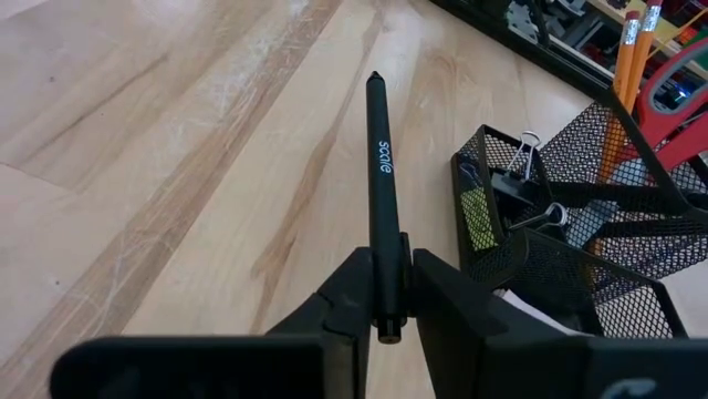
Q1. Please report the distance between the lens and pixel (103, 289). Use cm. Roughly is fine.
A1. 14 cm

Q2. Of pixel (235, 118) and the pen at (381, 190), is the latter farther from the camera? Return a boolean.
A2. False

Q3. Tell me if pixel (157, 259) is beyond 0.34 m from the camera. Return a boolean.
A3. False

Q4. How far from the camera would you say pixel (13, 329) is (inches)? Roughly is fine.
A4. 5 in

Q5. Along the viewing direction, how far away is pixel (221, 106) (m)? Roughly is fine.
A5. 0.22 m

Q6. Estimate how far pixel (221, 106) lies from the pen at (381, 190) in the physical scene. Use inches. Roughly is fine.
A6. 6 in

